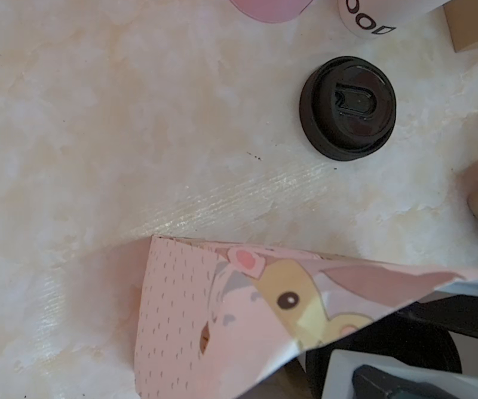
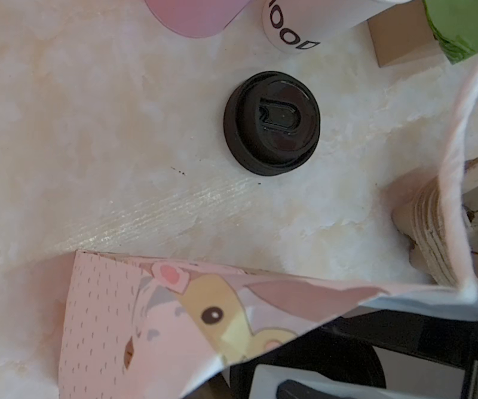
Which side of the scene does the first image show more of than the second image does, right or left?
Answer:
left
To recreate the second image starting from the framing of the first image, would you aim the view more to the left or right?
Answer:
right
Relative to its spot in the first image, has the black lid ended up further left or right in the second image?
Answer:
left
